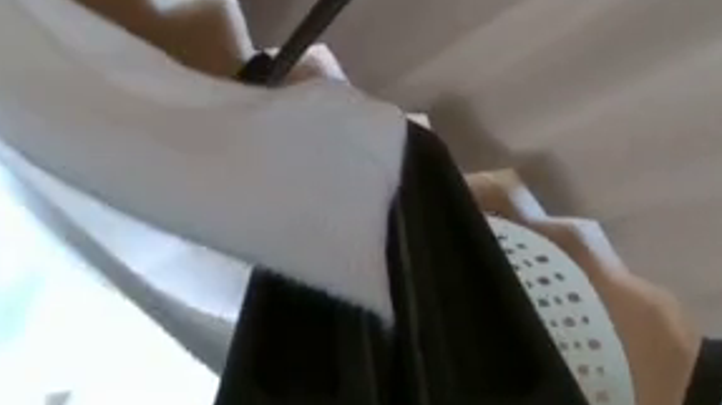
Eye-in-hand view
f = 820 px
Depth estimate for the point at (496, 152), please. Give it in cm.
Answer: 131.2 cm.
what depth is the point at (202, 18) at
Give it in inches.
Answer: 52.2 in.
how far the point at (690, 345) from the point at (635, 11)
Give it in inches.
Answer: 33.6 in.
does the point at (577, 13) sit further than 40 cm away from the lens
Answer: Yes.
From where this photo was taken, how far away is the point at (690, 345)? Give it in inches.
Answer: 61.9 in.
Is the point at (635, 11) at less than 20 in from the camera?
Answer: No.
